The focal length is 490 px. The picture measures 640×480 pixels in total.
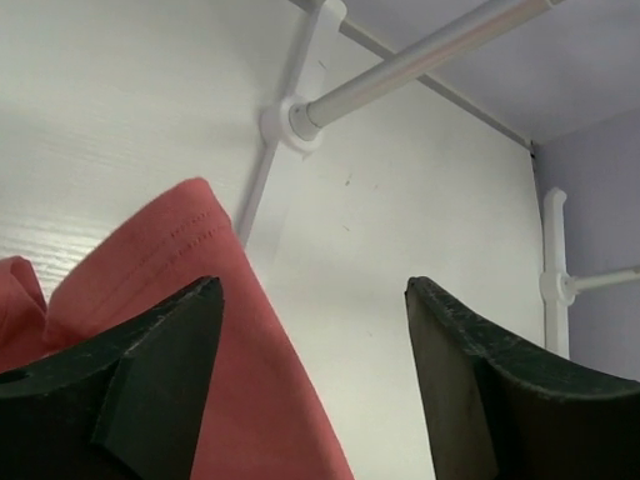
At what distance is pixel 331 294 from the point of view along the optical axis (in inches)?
18.15

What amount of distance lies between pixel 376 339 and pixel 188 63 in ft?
1.015

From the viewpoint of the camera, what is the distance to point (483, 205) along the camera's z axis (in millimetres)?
697

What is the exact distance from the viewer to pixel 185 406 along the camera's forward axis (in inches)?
4.39

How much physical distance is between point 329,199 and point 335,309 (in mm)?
110

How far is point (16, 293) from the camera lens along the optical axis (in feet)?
0.899

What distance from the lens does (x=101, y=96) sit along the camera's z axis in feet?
1.170

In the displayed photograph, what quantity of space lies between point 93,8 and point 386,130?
33.5 centimetres

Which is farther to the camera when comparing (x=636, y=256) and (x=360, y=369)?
(x=636, y=256)

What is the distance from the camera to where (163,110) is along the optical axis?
0.388 metres

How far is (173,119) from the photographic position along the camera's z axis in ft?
1.286

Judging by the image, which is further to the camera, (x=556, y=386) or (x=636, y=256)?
(x=636, y=256)

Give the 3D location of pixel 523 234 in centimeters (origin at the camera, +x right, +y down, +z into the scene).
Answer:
(32.1, -0.9, 76.2)

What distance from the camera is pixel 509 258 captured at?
711mm

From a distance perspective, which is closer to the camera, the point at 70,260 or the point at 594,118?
the point at 70,260

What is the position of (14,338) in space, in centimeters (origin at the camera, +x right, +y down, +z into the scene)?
(-16.7, 5.4, 27.0)

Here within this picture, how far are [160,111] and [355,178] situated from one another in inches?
8.54

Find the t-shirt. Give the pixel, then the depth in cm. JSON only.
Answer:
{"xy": [179, 238], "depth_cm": 16.5}
